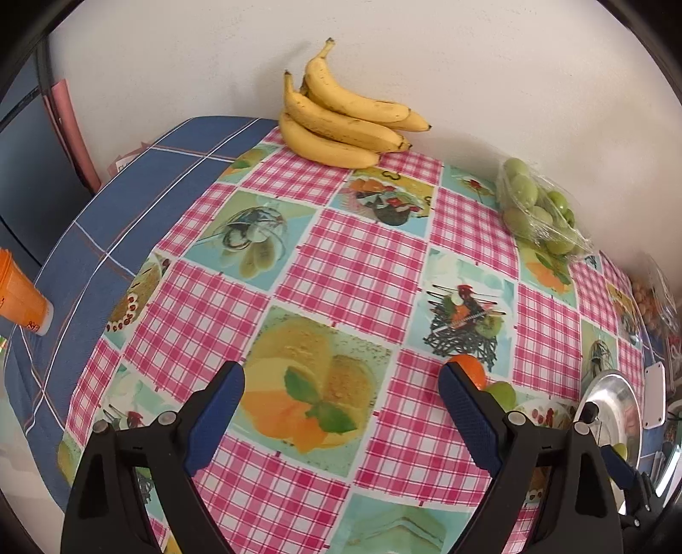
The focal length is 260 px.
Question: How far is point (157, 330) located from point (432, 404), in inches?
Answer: about 10.2 in

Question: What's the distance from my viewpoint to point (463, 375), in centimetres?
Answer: about 9.5 cm

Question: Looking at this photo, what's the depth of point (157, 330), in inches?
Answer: about 8.2 in

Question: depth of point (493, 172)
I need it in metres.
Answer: about 0.348 m

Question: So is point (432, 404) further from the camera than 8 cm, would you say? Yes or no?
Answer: yes

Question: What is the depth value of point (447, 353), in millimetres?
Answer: about 218 mm

